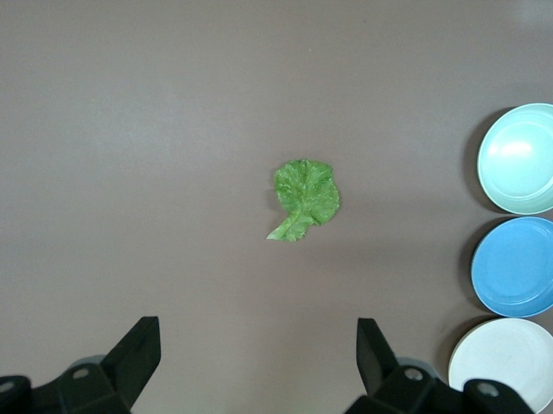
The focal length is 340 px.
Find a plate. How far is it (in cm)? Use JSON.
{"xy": [515, 154], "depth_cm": 60.8}
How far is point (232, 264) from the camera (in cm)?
63.3
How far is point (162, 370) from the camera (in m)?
0.66
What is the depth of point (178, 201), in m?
0.61
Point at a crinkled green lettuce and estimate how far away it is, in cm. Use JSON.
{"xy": [306, 189], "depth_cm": 60.5}
